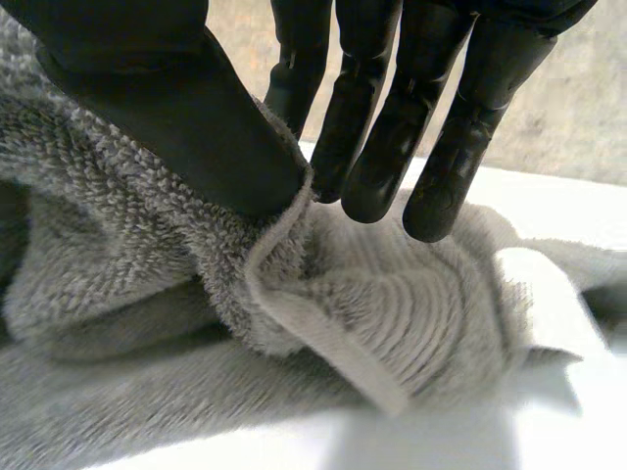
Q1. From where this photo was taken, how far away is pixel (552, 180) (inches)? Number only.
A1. 22.7

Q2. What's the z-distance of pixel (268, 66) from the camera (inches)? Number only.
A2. 30.3

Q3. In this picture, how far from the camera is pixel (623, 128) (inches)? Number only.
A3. 21.1

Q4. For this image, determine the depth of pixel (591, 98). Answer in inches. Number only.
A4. 21.3

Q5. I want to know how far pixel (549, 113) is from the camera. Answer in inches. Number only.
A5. 22.5

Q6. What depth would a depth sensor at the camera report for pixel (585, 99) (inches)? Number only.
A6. 21.5

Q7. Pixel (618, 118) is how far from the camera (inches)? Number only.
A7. 21.0

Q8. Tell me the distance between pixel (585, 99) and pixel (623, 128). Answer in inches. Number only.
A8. 2.6

